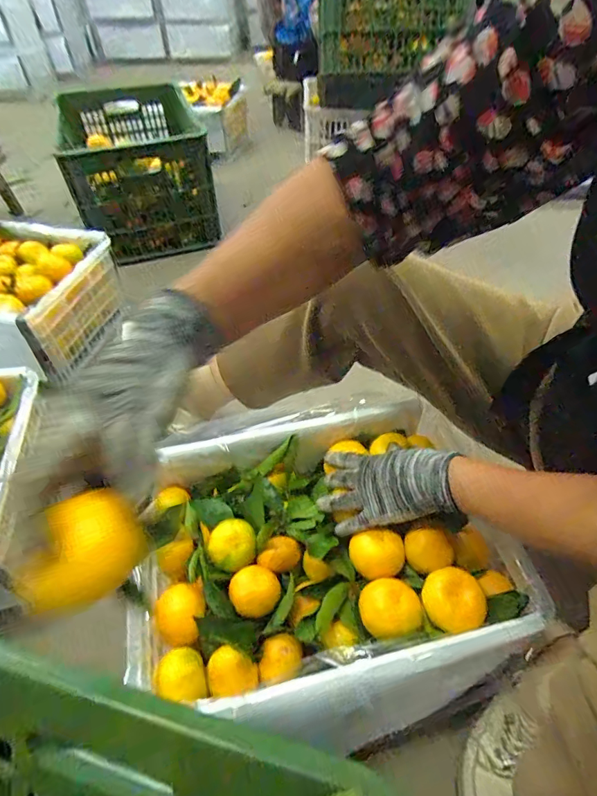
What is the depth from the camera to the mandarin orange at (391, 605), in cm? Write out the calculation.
Opposite edges: (358, 608), (422, 608)
Real size parallel to the image plane ≈ 6.9 cm
Size in pixels = 422 - 358 = 64 px
Focal length ≈ 430 px
Depth = focal length * real size / size in pixels = 430 * 6.9 / 64 = 46.4 cm
